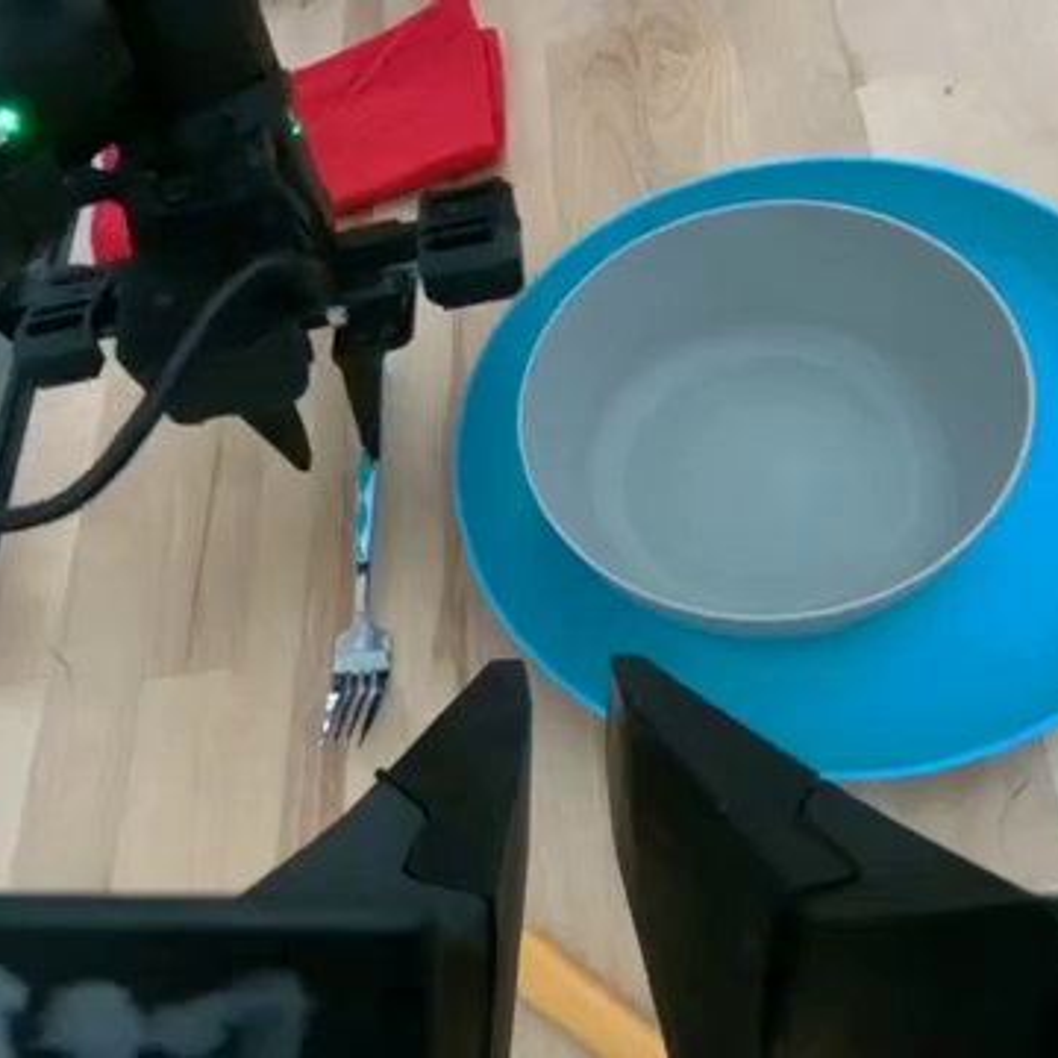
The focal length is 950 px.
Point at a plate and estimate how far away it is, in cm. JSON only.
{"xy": [900, 695], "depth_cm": 30.0}
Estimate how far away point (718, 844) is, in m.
0.070
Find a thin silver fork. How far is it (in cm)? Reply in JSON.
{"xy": [360, 665], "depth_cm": 36.5}
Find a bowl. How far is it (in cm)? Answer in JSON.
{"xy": [777, 392], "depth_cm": 36.4}
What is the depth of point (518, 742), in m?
0.083
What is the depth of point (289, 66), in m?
0.555
